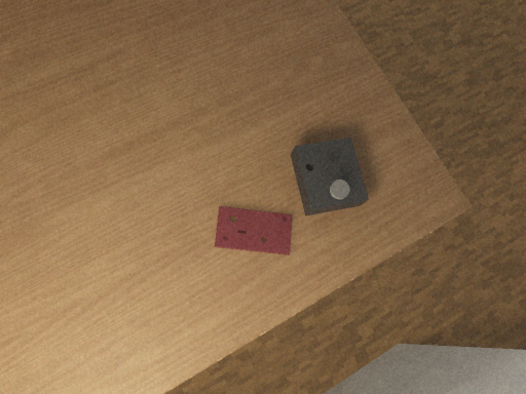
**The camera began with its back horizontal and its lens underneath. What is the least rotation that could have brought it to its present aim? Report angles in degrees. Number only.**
18

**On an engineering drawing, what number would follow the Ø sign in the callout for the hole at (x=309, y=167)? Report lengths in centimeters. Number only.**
1.6

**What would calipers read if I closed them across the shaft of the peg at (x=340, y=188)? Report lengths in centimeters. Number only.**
3.5

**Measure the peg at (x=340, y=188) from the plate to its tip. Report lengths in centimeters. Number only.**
1.0

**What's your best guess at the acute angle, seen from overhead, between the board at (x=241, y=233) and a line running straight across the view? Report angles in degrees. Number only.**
5

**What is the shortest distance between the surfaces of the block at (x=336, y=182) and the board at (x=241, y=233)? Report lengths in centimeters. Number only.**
2.6

